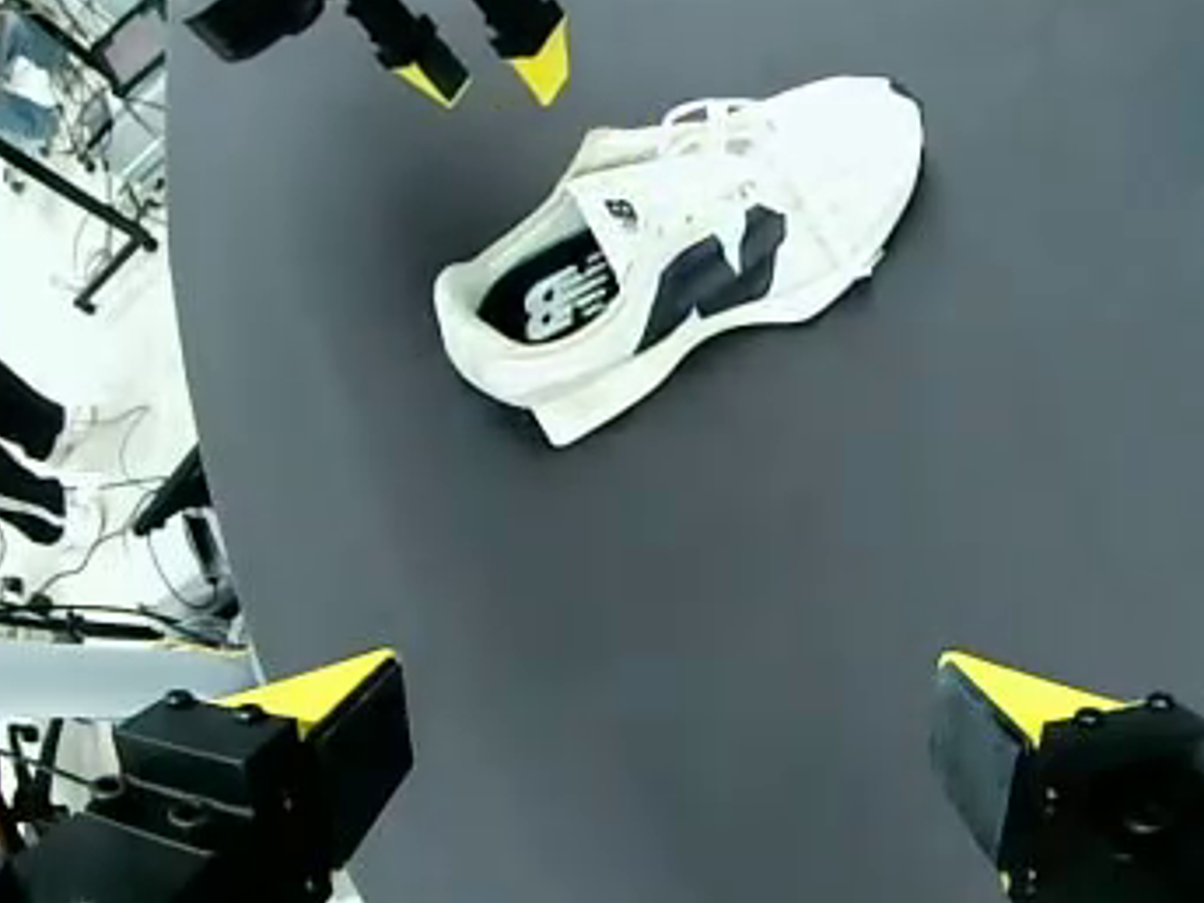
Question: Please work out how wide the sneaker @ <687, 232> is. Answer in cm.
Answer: 11.8 cm

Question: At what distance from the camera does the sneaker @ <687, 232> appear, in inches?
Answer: 13.3 in

